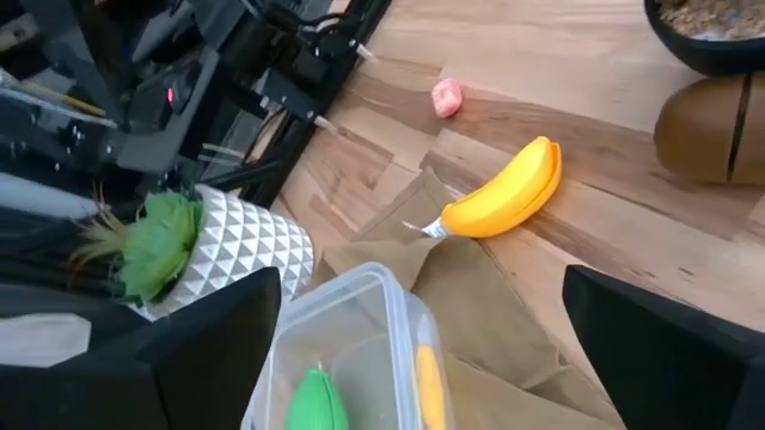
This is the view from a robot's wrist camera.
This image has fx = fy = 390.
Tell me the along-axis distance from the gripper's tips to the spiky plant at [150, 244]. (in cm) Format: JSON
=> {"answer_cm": 21.1}
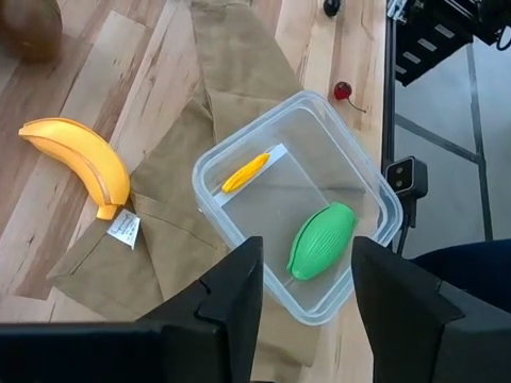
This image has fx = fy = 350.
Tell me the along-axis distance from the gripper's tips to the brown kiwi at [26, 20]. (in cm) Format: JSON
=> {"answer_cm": 20.0}
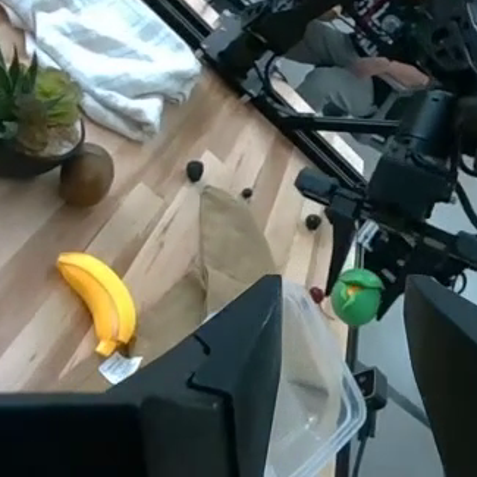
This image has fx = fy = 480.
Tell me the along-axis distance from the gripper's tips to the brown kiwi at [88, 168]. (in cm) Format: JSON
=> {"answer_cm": 34.6}
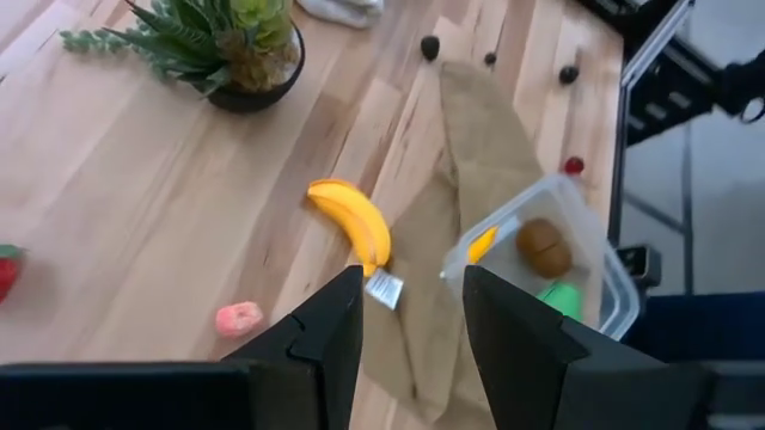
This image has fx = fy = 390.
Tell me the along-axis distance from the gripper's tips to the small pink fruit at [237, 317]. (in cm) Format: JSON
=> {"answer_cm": 15.0}
